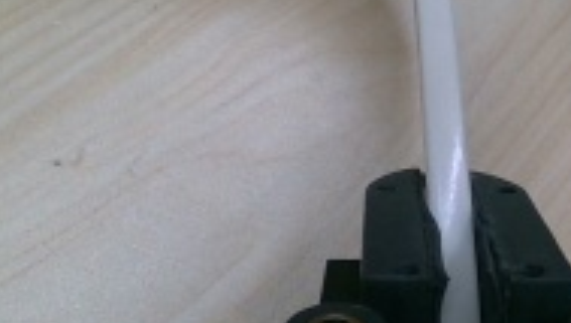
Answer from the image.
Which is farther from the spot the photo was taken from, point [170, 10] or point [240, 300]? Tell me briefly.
I'd go with point [170, 10].
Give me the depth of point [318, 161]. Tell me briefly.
Roughly 149 mm.
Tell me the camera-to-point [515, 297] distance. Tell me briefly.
The camera is 72 mm from point [515, 297].
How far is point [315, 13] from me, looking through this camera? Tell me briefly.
Looks like 170 mm.
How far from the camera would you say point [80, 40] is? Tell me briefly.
About 169 mm from the camera.
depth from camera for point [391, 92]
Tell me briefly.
Maybe 157 mm.
